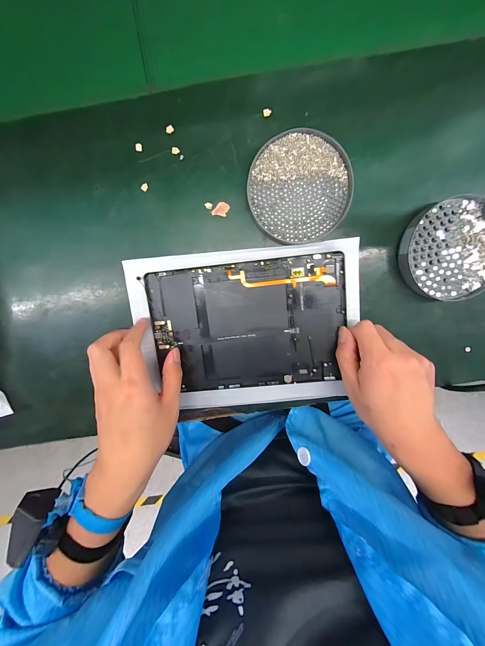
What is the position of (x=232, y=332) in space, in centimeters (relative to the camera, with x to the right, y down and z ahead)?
(-1.3, 1.2, 31.5)

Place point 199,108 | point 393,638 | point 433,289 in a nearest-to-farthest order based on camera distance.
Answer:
1. point 393,638
2. point 199,108
3. point 433,289

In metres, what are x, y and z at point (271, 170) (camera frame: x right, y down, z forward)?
(0.032, -0.169, 0.280)

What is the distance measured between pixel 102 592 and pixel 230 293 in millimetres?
303

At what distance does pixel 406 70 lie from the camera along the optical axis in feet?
0.912

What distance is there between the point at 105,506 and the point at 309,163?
0.412 meters

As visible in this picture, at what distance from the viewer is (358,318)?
1.017ft

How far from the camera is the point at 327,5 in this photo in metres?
0.292

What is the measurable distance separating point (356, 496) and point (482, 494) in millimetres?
127

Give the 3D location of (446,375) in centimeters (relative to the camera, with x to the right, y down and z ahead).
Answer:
(26.9, 6.9, 33.3)

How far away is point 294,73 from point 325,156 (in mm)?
90

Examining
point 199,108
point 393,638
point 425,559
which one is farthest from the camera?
point 199,108

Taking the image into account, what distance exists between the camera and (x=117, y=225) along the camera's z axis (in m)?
0.299

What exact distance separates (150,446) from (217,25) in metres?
0.474

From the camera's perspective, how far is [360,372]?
0.898ft

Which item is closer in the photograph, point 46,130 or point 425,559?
point 425,559

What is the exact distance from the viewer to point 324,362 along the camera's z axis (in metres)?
0.315

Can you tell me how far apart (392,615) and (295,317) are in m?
0.250

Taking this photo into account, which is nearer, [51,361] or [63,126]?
[63,126]

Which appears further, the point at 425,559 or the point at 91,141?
the point at 91,141

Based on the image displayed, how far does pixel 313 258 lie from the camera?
0.293 meters

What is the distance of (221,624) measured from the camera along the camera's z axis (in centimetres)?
18.6

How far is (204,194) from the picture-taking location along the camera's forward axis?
294 mm
